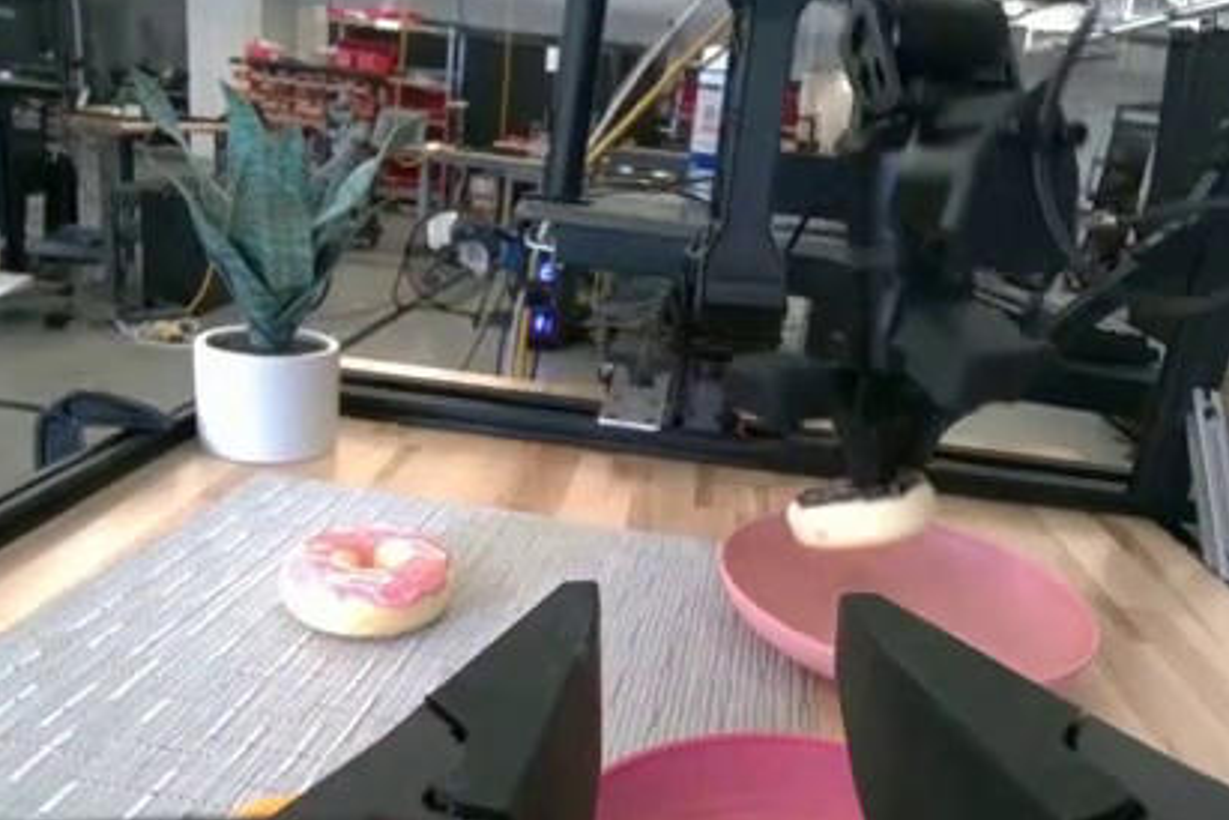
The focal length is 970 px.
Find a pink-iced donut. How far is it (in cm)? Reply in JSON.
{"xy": [369, 573], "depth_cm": 49.2}
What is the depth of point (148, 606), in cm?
46.7
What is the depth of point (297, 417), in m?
0.67
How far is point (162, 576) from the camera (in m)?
0.49
